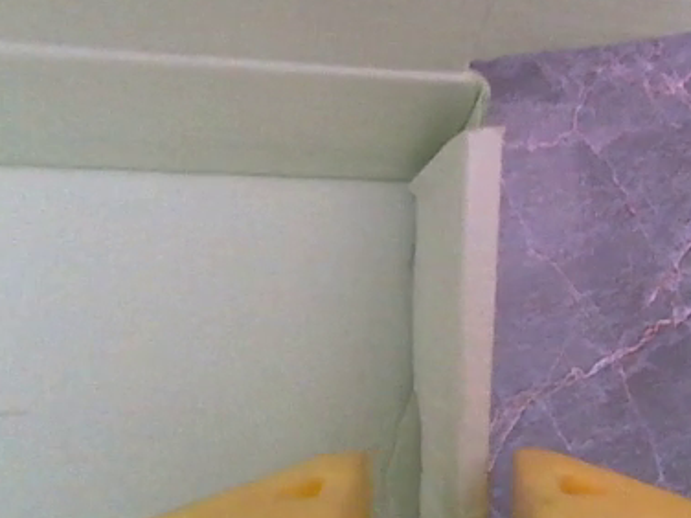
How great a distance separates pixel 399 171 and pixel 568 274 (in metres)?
0.04

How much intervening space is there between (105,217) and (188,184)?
0.01 meters

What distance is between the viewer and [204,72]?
0.294 ft

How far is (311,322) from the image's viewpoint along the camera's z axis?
12.7cm

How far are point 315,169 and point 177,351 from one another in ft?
0.12

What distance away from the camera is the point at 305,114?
101 millimetres

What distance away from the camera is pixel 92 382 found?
4.90 inches

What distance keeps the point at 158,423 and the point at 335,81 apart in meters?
0.07

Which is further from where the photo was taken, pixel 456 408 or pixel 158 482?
pixel 158 482

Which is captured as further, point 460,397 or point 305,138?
point 305,138

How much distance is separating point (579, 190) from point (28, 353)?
10.0cm

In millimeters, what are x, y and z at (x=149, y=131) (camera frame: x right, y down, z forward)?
(-29, -19, 109)

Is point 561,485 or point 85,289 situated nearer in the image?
point 561,485

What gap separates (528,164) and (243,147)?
5.3 centimetres

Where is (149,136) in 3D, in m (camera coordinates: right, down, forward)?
(-0.029, -0.019, 0.112)

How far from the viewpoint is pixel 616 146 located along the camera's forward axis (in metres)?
0.13

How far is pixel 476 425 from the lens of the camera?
8.8cm

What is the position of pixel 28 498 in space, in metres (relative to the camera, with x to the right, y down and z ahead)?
(-0.049, 0.038, 0.123)

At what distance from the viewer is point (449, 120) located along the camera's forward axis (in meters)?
0.10

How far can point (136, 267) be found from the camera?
0.413 ft

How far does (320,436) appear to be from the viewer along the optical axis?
0.13 m
